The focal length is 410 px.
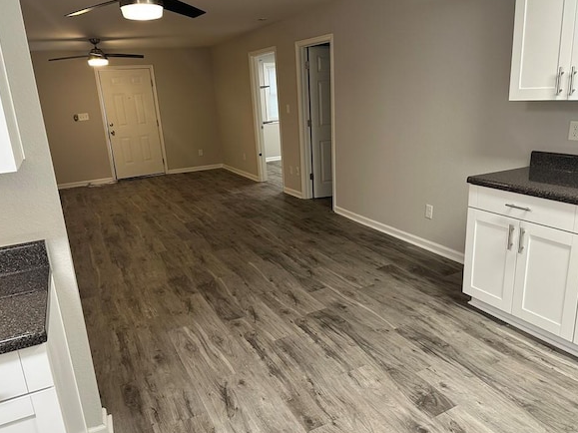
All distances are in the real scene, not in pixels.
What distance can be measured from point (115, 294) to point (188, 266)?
26.1 inches

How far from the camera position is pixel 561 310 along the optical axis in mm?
2183

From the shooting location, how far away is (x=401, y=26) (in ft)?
11.8

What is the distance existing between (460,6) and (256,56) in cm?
388

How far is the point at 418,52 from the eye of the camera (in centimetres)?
349

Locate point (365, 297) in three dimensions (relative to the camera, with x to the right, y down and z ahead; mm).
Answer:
(553, 584, 2969)

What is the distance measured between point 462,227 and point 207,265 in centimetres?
221

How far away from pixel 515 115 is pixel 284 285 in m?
2.06

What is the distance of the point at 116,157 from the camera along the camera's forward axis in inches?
308

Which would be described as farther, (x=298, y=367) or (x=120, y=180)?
(x=120, y=180)

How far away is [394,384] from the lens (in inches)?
82.4

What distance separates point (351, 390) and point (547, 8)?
89.6 inches

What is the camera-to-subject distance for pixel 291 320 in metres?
2.74

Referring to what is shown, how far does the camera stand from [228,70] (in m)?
7.48

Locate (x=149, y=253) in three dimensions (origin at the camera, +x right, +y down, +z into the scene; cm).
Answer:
(-137, 36, 406)

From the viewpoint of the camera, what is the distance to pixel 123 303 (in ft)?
10.2

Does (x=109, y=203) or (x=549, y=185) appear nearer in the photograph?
(x=549, y=185)

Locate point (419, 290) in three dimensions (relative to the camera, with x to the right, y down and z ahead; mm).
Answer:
(959, 544, 3023)

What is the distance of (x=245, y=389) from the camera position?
2.12 m

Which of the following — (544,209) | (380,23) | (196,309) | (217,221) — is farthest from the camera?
(217,221)

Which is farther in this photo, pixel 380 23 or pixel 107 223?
pixel 107 223

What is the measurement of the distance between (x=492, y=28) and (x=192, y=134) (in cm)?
646

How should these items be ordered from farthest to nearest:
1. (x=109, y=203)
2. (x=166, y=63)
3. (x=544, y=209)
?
1. (x=166, y=63)
2. (x=109, y=203)
3. (x=544, y=209)
